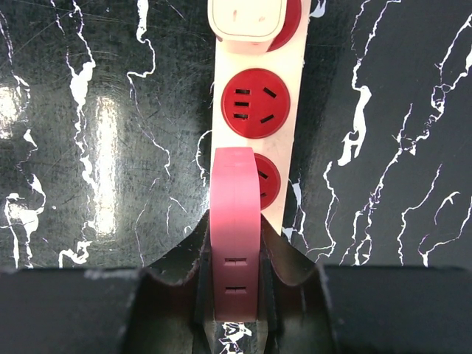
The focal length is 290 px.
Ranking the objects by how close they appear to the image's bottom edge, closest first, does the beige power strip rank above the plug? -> no
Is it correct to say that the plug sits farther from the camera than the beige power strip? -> no
